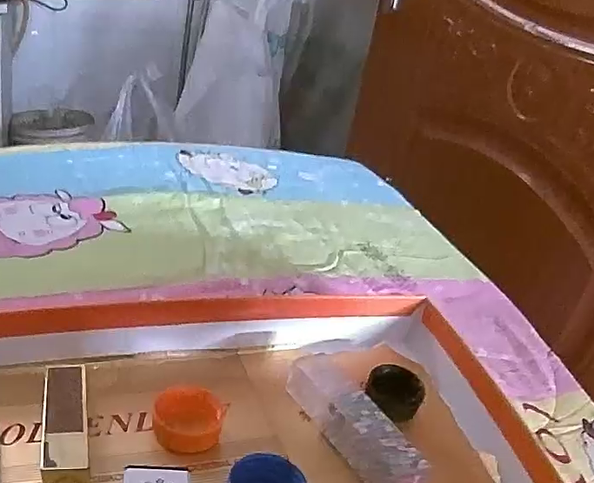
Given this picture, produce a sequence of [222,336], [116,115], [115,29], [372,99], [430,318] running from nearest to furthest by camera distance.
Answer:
[222,336], [430,318], [372,99], [116,115], [115,29]

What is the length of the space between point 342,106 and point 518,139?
0.889 meters

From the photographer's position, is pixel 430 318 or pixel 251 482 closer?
pixel 251 482

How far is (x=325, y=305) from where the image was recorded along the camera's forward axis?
0.910 ft

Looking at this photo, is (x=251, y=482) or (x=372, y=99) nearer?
(x=251, y=482)

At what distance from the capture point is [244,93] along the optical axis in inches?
53.51

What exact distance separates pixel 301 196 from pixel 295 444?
0.983 feet

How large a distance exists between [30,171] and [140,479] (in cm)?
35.1

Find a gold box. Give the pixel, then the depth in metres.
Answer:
[65, 432], 0.171 metres

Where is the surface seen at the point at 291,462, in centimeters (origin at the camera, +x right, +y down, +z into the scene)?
(0.0, 9.1, 20.9)

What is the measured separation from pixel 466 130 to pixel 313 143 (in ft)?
2.728

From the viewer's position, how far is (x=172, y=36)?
6.110 feet

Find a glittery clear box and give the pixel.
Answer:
[375,436]

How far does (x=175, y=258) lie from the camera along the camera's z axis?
13.35 inches

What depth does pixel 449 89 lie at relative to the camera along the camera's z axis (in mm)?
835

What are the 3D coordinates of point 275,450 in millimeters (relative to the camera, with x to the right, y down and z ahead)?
(-8, 87, 213)

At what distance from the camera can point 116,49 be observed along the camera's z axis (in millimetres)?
1791

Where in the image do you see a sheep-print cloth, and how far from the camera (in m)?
[92, 227], 0.357 m

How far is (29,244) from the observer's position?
0.323 metres

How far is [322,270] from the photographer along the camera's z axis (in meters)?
0.372
